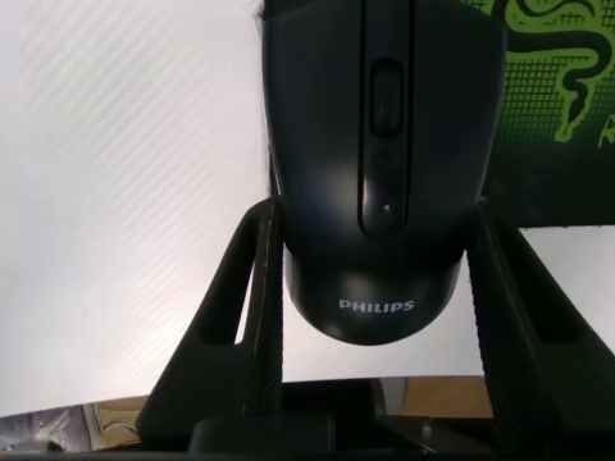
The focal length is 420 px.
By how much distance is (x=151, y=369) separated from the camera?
0.888 ft

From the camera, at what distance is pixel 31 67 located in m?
0.19

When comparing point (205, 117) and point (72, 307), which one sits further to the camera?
point (72, 307)

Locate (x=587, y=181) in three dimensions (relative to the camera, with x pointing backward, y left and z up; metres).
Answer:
(-0.229, -0.164, 0.029)

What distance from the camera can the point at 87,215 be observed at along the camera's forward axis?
220 mm

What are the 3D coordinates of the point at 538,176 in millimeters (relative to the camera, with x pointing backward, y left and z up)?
(-225, -132, 31)

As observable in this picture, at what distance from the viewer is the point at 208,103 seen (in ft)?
0.65

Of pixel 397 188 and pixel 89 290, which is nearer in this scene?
pixel 397 188

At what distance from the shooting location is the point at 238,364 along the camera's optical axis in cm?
7.7

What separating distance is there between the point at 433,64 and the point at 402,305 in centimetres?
6.0

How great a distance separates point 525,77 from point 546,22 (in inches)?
1.01

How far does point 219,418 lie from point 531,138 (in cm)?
21.5

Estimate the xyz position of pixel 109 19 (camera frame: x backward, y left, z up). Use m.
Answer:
(-0.180, 0.083, 0.089)

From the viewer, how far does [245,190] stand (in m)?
0.22

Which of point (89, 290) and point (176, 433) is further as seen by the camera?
point (89, 290)

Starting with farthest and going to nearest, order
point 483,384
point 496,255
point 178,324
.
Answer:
point 483,384
point 178,324
point 496,255

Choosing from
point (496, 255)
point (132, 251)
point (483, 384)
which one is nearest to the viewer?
point (496, 255)

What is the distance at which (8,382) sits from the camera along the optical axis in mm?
266

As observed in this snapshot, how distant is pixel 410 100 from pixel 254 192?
0.456 feet

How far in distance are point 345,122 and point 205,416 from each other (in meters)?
0.07

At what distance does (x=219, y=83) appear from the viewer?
194 millimetres

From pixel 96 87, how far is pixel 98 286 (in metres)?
0.11

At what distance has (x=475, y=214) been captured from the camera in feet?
0.35
